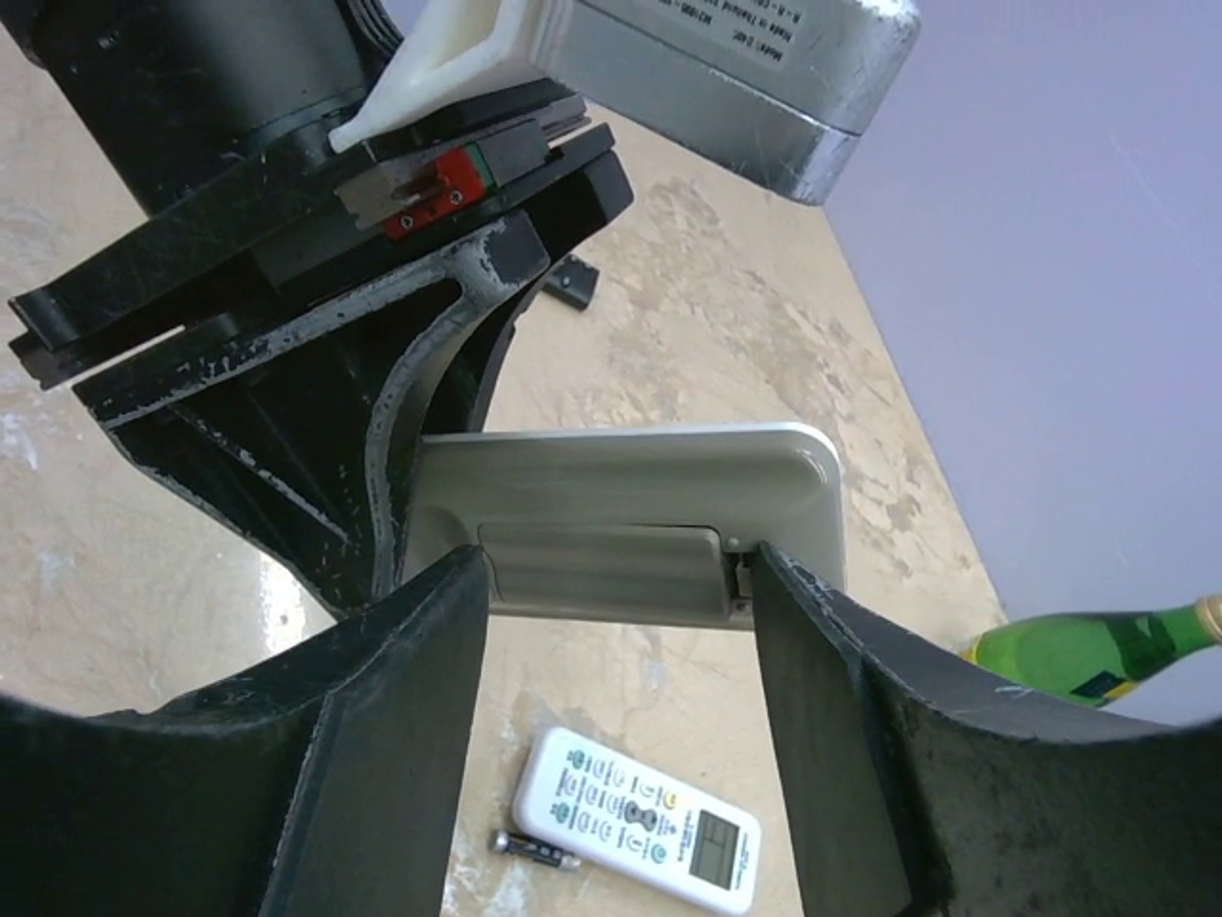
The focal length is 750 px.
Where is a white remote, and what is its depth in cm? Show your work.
Pixel: (587, 801)
Endpoints: (622, 871), (664, 776)
Span in pixels = sqrt((664 - 622)**2 + (871 - 776)**2) = 104 px
True span ~ 4.7 cm
Depth = focal length * true span / span in pixels = 750 * 4.7 / 104 = 33.9 cm
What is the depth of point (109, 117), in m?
0.12
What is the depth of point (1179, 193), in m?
0.52
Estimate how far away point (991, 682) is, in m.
0.08
